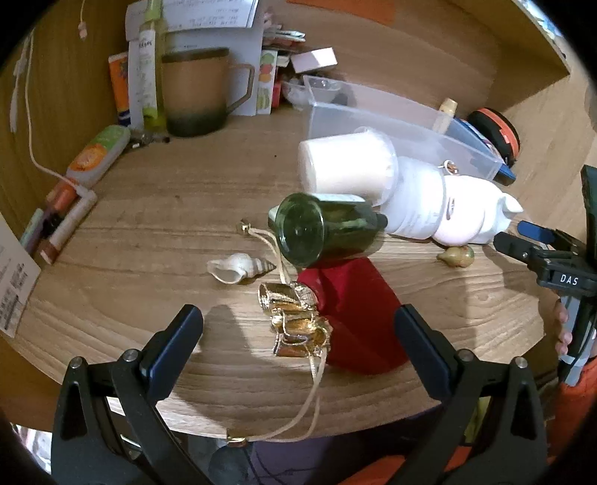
> Please tell me the depth of point (343,327) as seen from the camera. A rough figure will do. Write numbers in words.
one hundred sixteen millimetres
> Seen from the camera, which is farther off, point (439,277) or point (147,133)?
point (147,133)
> farther from camera: point (156,199) or point (131,281)?
point (156,199)
> Point (260,359) — depth? A rough figure will do. Write numbers in words.
one hundred nine millimetres
> Work out how far point (159,161) is from the camera's viewpoint. A rough figure will do. Write numbers in words.
two hundred eleven millimetres
